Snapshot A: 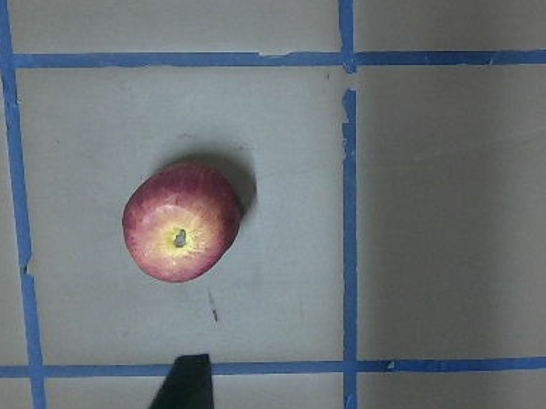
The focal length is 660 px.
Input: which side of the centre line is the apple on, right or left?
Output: left
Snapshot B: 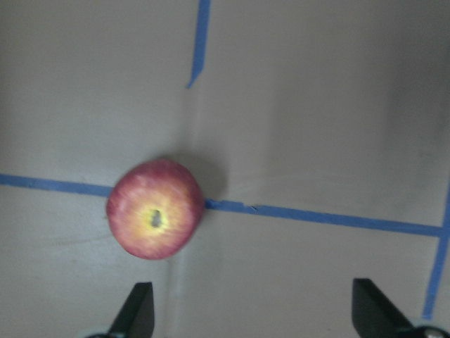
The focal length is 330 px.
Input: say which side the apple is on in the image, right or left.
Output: left
